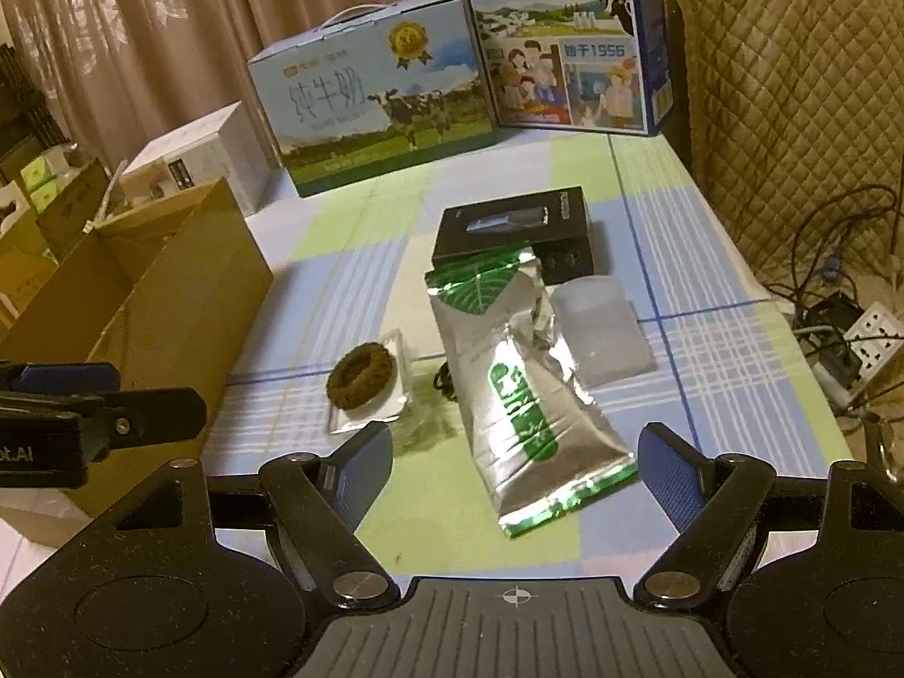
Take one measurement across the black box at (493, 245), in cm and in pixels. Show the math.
Actual span ≈ 12.5 cm
Endpoints: (432, 255), (588, 231)
Span in the image = sqrt((588 - 432)^2 + (255 - 231)^2) = 158 px
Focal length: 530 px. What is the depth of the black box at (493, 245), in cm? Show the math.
Depth = focal length * actual span / span in the image = 530 * 12.5 / 158 = 41.9 cm
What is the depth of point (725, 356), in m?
0.342
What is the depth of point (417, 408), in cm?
32.5
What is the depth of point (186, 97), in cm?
141.3
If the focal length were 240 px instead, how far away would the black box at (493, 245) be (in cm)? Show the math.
Depth = focal length * actual span / span in the image = 240 * 12.5 / 158 = 19.0 cm
